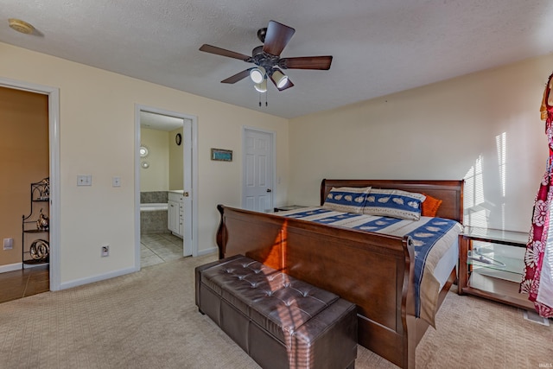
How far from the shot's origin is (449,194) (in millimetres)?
3010

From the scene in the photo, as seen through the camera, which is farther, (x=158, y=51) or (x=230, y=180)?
(x=230, y=180)

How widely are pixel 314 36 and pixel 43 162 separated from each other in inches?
157

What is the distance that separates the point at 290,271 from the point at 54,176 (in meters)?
2.70

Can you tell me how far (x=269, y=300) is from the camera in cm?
158

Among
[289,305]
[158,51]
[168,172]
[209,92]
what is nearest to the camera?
[289,305]

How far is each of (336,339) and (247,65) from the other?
2658 mm

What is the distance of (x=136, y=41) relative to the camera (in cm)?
221

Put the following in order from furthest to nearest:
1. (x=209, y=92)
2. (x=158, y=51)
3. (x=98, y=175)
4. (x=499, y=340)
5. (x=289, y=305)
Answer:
(x=209, y=92)
(x=98, y=175)
(x=158, y=51)
(x=499, y=340)
(x=289, y=305)

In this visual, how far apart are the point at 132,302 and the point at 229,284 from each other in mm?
1243

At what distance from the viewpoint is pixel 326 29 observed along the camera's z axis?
6.56 ft

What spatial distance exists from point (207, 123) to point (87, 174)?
5.81 ft

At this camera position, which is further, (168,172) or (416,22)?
(168,172)

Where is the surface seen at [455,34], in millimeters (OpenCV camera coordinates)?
(1574, -1312, 2066)

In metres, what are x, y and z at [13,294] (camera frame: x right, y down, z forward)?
(-2.74, 1.14, 2.45)

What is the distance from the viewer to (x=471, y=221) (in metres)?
2.92

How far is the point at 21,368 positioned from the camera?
4.98 feet

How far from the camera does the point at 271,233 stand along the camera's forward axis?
2.30m

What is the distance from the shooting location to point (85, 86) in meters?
2.72

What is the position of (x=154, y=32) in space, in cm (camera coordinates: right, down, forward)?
(-108, -134, 207)

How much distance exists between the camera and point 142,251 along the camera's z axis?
3.91 meters

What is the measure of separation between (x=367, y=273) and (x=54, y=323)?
258cm

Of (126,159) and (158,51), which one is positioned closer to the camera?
(158,51)
